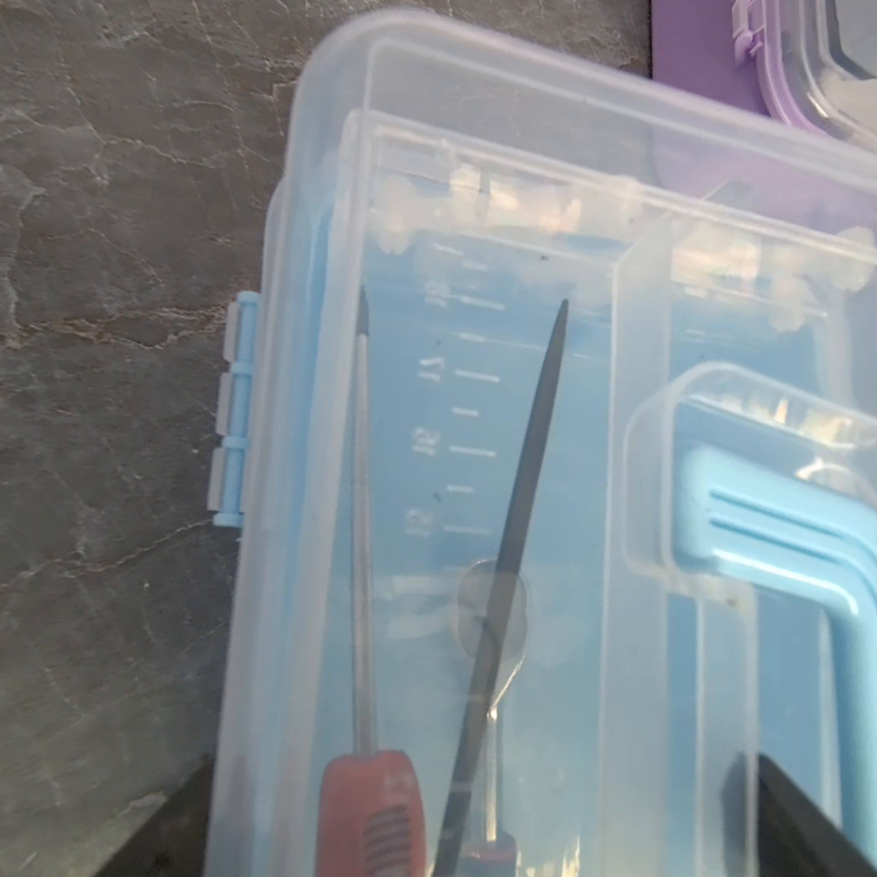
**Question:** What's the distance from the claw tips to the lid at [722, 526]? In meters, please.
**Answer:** 0.057 meters

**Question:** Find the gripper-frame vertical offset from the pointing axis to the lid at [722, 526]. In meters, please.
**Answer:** up 0.041 meters

